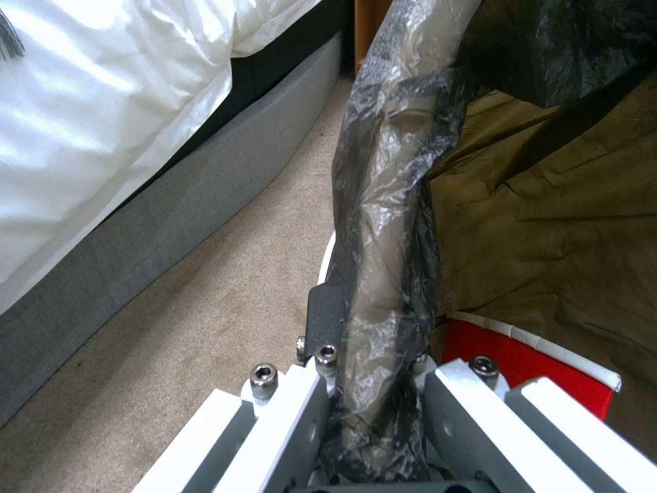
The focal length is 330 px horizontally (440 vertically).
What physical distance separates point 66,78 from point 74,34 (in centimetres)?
4.5

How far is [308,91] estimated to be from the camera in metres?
1.20

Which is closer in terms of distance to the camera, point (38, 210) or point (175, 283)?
point (38, 210)

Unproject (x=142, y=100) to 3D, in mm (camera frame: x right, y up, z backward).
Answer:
(-303, 182, -544)

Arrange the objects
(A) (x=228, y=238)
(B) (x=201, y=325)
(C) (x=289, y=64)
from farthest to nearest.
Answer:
(C) (x=289, y=64) → (A) (x=228, y=238) → (B) (x=201, y=325)

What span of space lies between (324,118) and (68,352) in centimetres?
95.1

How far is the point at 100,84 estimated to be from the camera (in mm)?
478

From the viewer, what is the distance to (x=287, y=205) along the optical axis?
951 millimetres

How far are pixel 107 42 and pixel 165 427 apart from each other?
475 millimetres

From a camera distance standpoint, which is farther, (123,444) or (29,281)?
(123,444)

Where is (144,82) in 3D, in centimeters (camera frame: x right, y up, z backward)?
(-29.8, 20.3, -53.9)

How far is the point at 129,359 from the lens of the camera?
669 mm

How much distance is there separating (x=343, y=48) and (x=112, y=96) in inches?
44.48

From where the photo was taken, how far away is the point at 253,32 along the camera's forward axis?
0.80 meters

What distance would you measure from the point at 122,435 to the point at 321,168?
73.6 cm

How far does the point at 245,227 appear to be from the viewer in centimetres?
90.3

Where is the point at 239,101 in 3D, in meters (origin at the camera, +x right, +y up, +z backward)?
(-0.235, 0.296, -0.896)

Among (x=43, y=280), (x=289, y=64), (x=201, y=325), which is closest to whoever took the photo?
(x=43, y=280)

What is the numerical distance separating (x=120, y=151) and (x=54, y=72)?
0.382 feet

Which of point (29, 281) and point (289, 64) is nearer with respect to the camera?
point (29, 281)

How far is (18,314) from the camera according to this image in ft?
1.79

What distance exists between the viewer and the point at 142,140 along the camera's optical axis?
1.849 feet

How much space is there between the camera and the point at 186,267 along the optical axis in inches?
32.37
